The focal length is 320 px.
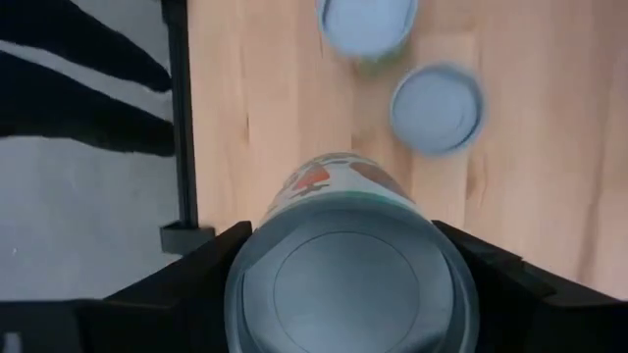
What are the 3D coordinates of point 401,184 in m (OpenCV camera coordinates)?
(0.074, 0.006, 0.265)

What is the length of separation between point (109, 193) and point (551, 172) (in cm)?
123.8

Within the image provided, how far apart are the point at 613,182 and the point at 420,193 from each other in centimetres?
13.7

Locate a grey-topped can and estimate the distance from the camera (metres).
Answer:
(349, 284), 0.084 metres

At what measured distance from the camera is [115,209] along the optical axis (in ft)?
3.623

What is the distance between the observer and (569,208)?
0.241 m

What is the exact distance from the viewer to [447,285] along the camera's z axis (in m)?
0.083

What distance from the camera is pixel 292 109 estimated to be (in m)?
0.276

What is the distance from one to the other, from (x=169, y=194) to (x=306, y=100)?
0.912 m

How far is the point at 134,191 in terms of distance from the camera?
1.075 metres

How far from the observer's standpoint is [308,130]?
0.276m

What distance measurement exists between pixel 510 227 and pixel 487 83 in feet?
0.378

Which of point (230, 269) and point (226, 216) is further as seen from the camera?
point (226, 216)

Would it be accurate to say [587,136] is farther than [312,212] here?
Yes

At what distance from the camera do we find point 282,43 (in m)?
0.270

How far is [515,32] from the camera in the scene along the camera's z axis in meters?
0.233

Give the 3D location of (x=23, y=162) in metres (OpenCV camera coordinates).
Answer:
(-1.058, -0.058, 1.154)

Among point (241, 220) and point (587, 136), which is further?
point (241, 220)
